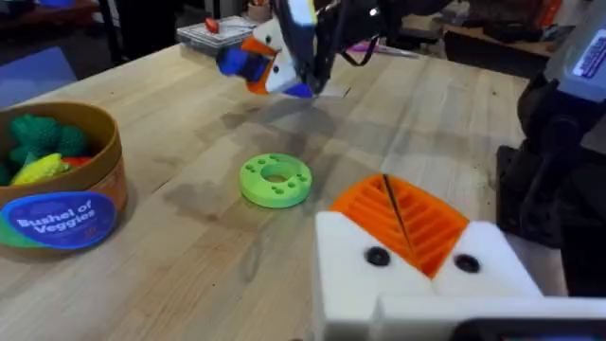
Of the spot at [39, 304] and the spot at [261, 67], the spot at [261, 67] is higher.
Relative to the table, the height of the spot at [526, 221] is 0.015 m.
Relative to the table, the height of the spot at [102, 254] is 0.000 m.
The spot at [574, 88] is 0.165 m above the table.
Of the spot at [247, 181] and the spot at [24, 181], the spot at [24, 181] is higher.
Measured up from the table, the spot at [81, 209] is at 0.057 m.
